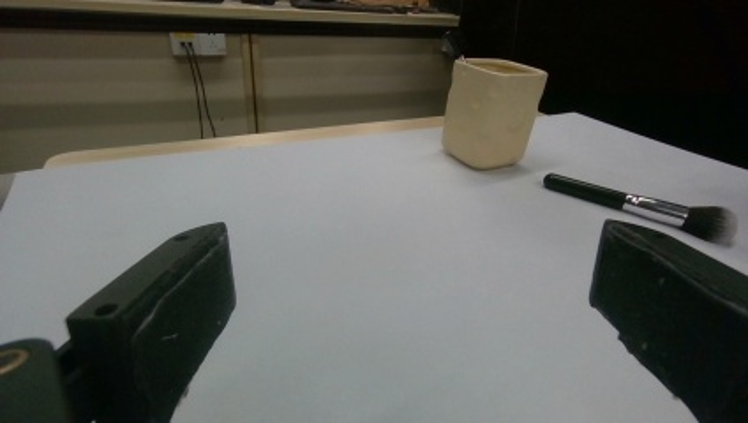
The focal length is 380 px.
Looking through the camera, how would the cup @ column 496, row 89 have to move, left/right, up/down and forward/back, to end up at the brush handle @ column 590, row 192? Measure in inches. Round it. Count right and up and forward as positive. (4, -4, 0)
Is the cup @ column 496, row 89 more than 5.6 in wide from edge to edge? (Y/N) N
